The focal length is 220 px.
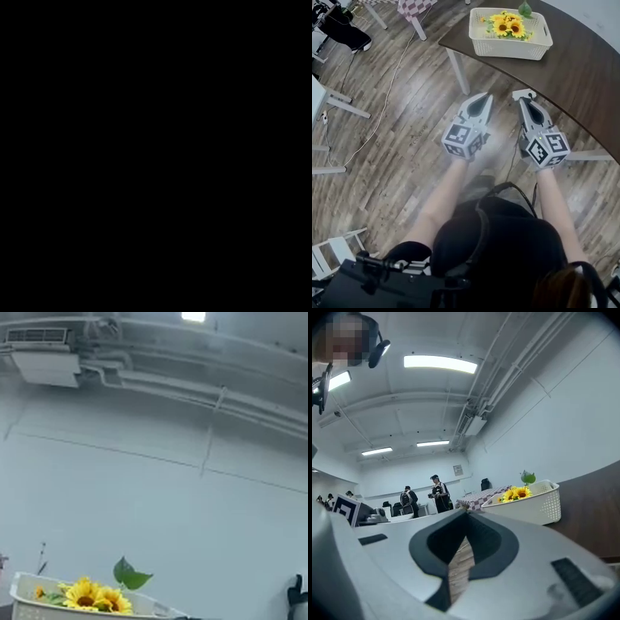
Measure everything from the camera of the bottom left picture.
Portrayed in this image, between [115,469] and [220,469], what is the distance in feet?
3.843

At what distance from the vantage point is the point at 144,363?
9.265 feet

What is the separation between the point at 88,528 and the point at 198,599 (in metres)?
1.310

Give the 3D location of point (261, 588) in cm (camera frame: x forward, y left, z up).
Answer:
(178.7, -104.7, -120.0)

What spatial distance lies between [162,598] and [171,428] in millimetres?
1886

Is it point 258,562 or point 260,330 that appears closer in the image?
point 258,562

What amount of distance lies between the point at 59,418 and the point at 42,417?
270mm

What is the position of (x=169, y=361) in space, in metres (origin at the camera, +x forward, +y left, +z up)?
(2.835, -0.172, 1.381)

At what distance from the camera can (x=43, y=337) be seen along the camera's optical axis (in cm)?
226.5

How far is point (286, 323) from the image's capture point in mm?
2087

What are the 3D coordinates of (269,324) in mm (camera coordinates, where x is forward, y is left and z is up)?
(2176, -1242, 1690)

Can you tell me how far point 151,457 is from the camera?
250.1 centimetres

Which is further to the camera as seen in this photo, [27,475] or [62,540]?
[27,475]

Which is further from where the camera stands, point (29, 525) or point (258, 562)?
point (29, 525)

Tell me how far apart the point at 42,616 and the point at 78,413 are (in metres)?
2.829

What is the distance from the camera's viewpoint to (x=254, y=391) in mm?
2664

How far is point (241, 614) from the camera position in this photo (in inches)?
66.78

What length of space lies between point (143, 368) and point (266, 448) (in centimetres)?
182.8

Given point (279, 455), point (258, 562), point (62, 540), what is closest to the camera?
point (258, 562)

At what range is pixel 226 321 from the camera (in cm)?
231.7

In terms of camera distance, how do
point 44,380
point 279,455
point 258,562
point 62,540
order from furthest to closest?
1. point 44,380
2. point 279,455
3. point 62,540
4. point 258,562

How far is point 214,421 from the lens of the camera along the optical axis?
8.816 ft

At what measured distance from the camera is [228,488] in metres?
2.291
